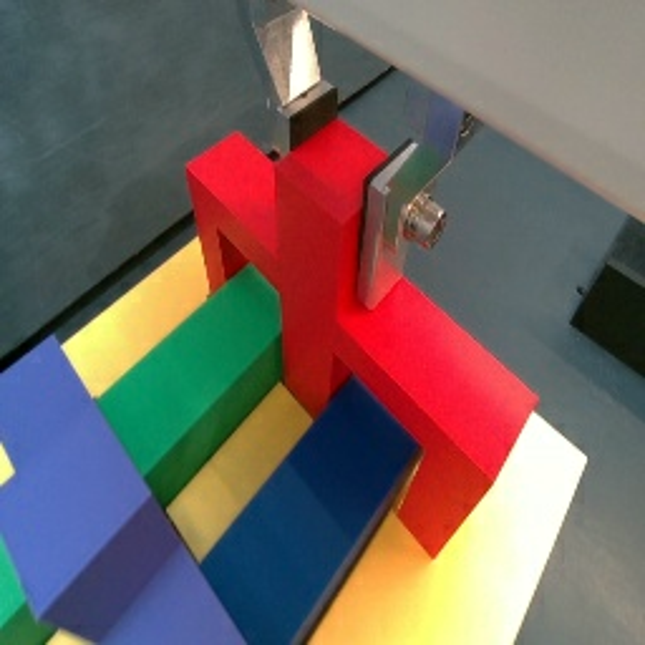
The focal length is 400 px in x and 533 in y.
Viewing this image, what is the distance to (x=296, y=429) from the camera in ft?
0.635

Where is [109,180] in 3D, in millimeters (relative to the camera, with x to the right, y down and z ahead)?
(-158, -84, 301)

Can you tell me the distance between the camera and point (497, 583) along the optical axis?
16.2 centimetres

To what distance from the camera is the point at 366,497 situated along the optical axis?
15.0 cm

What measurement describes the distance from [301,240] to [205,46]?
277mm

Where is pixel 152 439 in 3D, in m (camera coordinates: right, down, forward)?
(-0.066, 0.035, 0.160)

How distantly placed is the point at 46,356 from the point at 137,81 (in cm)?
21.9

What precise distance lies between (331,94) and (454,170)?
288mm

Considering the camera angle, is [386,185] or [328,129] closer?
[386,185]

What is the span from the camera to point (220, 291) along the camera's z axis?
19.7 cm

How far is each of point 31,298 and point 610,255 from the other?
43.8 cm

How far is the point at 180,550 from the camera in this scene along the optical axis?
128 millimetres

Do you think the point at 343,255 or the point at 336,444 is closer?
the point at 343,255

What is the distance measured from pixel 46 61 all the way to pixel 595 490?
42.3 centimetres

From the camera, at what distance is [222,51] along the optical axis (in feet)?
1.144

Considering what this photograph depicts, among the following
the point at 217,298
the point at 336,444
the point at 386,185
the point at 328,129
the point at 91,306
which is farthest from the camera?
the point at 91,306

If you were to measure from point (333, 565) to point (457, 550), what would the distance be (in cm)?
6.3

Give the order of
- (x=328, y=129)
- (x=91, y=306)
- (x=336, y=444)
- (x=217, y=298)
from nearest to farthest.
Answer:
(x=328, y=129)
(x=336, y=444)
(x=217, y=298)
(x=91, y=306)

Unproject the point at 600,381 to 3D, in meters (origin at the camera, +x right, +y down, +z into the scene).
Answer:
(0.200, 0.030, 0.273)

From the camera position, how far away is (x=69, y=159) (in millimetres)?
287

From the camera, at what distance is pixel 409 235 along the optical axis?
0.378 feet

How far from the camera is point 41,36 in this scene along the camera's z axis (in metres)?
0.277

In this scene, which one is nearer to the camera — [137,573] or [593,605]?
[137,573]
